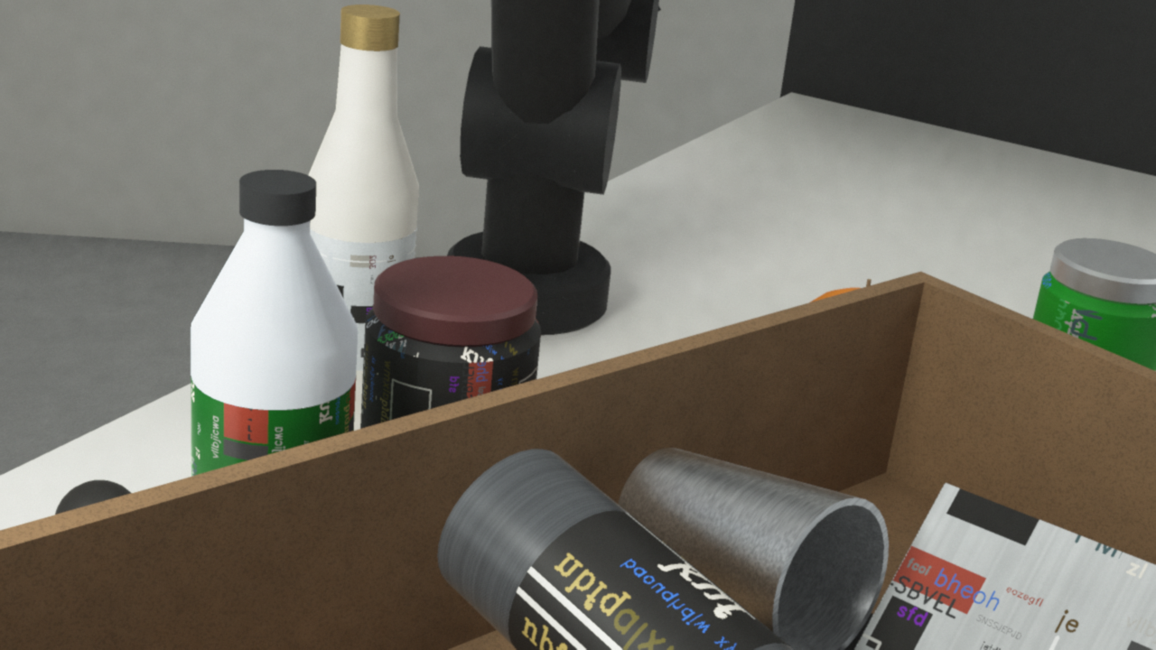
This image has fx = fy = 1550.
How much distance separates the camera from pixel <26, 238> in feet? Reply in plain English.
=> Pixel <26, 238> is at a depth of 10.2 ft.
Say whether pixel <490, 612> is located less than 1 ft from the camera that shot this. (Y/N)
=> N
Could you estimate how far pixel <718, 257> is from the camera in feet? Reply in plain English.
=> The distance from the camera to pixel <718, 257> comes out to 3.8 ft.
